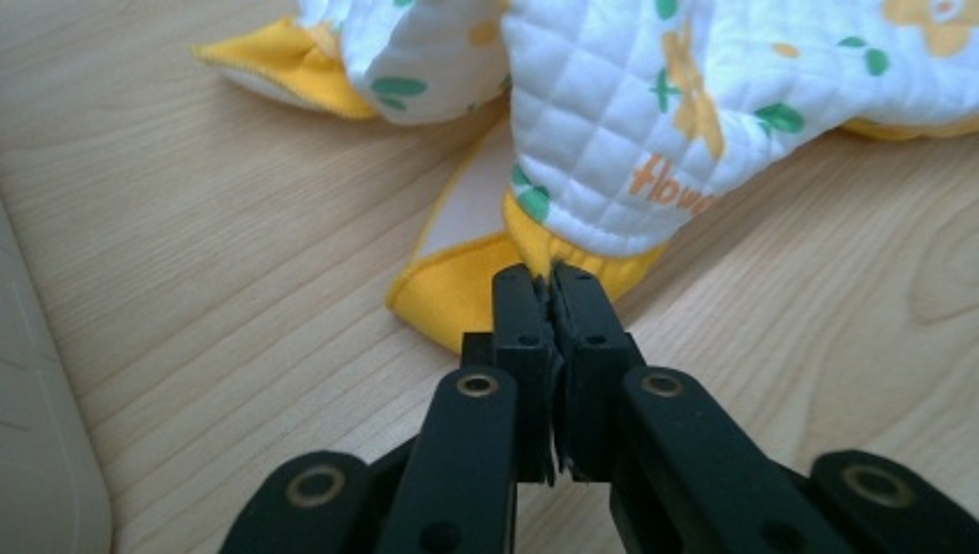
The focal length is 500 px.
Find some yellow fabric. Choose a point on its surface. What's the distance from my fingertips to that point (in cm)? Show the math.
Where the fingertips would meet: at (532, 310), depth ≈ 11.4 cm
Yellow fabric: at (280, 54), depth ≈ 16.5 cm
Ahead = object depth - fingertip depth = 16.5 - 11.4 = 5.1 cm
Right of the fingertips ≈ -7.9 cm
Down from the fingertips ≈ -8.2 cm
Total distance = √(ahead² + right² + down²) = √(5.1² + (-7.9)² + (-8.2)²) = 12.5 cm
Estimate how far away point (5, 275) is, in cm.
13.3
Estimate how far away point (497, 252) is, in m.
0.122
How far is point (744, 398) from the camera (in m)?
0.127
